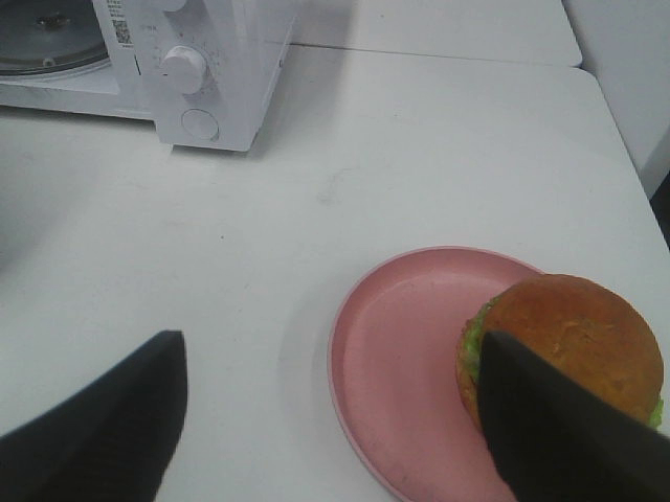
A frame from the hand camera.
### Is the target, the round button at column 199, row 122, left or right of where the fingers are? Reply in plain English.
Relative to the end effector, the round button at column 199, row 122 falls on the left.

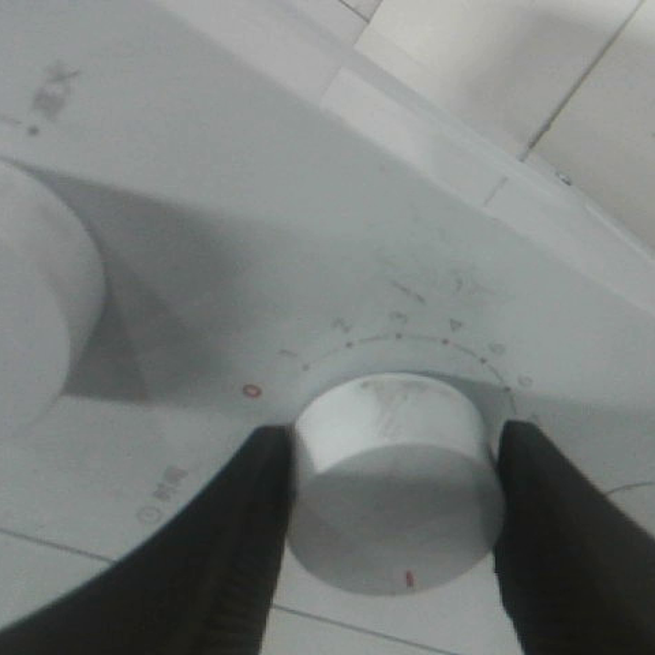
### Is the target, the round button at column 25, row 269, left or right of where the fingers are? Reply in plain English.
Relative to the end effector, the round button at column 25, row 269 falls on the left.

